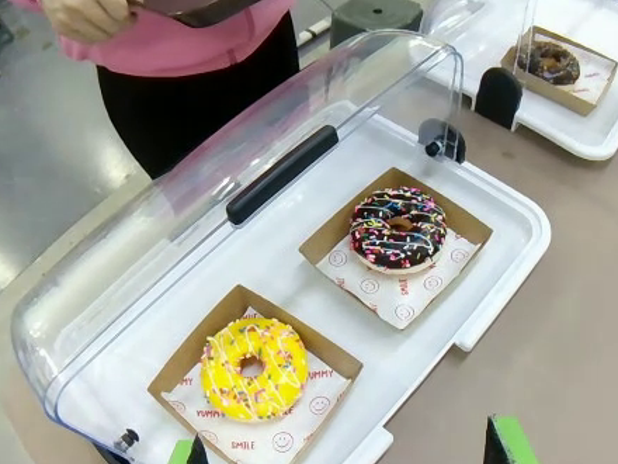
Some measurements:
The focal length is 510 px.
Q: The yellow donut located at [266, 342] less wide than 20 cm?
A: yes
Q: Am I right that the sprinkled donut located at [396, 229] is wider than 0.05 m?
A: yes
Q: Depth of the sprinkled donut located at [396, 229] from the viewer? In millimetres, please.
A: around 473 mm
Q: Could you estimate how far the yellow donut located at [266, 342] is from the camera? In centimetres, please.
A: around 42.9 cm
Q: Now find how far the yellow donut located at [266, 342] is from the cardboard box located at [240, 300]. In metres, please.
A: around 0.056 m
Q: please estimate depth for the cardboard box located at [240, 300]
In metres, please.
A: around 0.462 m
